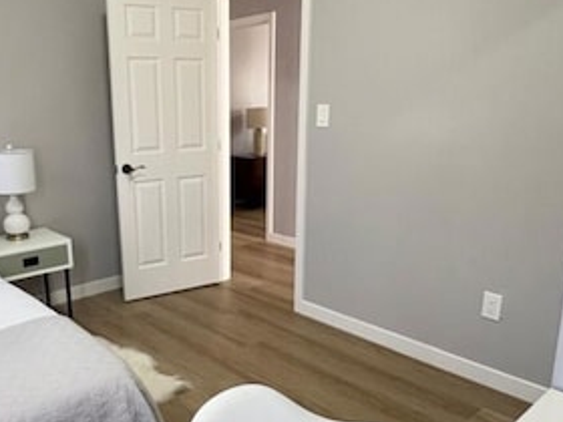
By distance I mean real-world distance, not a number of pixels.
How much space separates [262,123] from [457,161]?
409 centimetres

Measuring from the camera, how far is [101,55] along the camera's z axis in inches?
129

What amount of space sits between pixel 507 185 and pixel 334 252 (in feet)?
3.30

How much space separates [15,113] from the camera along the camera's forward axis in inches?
116

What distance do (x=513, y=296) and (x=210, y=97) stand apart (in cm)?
214

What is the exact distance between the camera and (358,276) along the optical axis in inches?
118

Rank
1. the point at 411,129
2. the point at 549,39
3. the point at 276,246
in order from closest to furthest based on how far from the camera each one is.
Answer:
the point at 549,39, the point at 411,129, the point at 276,246

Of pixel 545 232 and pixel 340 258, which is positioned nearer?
pixel 545 232

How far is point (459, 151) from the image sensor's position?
254cm

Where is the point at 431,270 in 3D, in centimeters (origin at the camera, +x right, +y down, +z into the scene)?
(70, 29, 271)

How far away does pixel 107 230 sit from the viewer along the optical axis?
3.49m

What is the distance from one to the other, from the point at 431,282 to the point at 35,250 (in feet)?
6.83

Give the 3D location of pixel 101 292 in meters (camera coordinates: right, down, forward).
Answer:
(-1.26, 0.57, 3.49)

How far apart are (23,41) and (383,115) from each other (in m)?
2.06

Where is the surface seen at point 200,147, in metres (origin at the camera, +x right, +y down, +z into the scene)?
(-0.57, -0.42, 3.55)

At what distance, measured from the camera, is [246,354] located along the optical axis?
275 centimetres

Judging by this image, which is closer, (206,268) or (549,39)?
(549,39)

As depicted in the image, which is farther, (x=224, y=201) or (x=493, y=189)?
(x=224, y=201)

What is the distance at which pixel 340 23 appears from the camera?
284 cm

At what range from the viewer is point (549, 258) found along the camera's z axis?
2.34 metres

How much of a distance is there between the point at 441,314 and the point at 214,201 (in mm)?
1696

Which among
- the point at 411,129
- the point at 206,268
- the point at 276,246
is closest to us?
the point at 411,129

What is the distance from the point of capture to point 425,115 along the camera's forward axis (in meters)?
2.62
